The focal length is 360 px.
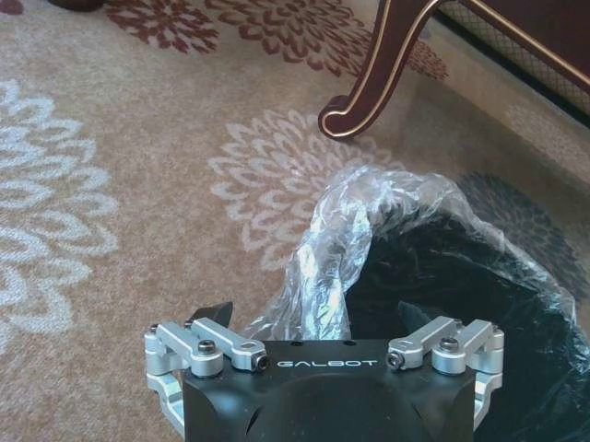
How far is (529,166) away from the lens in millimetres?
1097

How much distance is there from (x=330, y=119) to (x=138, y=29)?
0.393m

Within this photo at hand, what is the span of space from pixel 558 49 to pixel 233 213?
20.12 inches

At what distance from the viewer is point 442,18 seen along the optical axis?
5.137 ft

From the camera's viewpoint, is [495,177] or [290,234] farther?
[495,177]

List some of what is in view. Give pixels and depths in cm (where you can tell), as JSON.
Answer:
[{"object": "curved table leg", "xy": [370, 83], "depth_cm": 63.8}, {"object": "bunched liner", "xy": [332, 248]}]

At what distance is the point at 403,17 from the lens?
1.820 feet

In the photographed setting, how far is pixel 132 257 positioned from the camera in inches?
16.68

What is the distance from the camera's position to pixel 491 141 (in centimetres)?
107.9

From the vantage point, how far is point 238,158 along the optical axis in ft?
1.933

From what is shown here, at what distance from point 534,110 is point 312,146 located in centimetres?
123.2

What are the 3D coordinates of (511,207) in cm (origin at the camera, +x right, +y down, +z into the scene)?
(52.9, -4.5, 89.3)

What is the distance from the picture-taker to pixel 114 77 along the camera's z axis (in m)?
0.577

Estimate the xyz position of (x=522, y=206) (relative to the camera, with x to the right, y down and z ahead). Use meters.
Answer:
(0.575, -0.049, 0.922)

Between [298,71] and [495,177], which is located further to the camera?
[495,177]

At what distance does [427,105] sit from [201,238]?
823mm

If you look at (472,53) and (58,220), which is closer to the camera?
(58,220)

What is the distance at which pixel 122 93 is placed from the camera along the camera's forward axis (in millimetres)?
564
